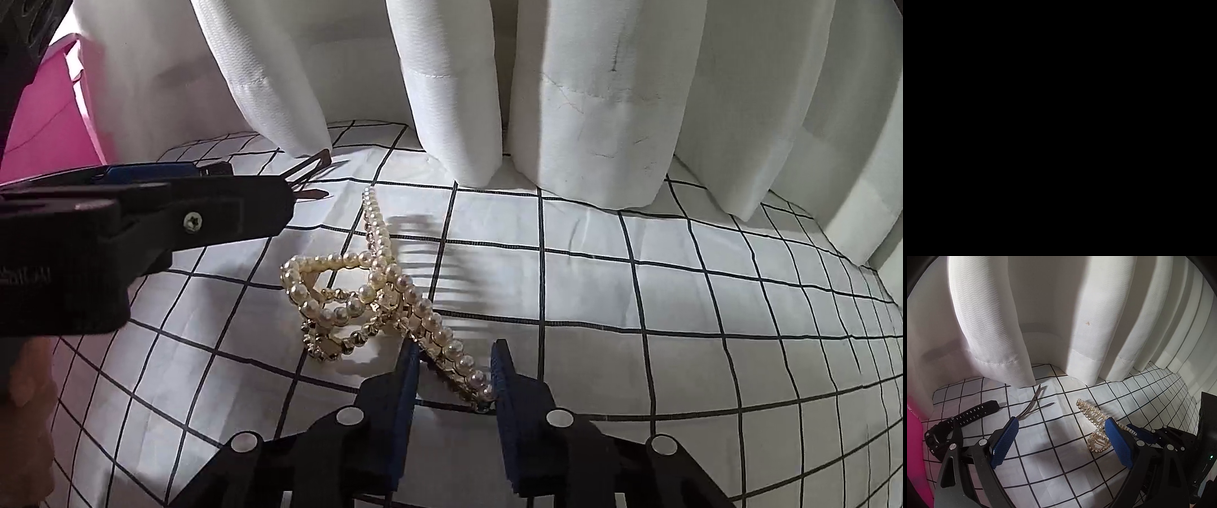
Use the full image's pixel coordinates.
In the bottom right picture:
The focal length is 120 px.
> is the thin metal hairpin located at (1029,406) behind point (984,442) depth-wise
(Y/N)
Y
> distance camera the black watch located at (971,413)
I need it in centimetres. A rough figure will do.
13 cm
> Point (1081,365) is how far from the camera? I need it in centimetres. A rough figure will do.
19 cm
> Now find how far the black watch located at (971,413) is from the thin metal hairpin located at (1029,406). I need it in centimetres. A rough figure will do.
9 cm
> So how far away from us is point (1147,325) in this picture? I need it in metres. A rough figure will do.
0.13 m
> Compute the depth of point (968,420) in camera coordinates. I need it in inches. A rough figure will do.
5 in
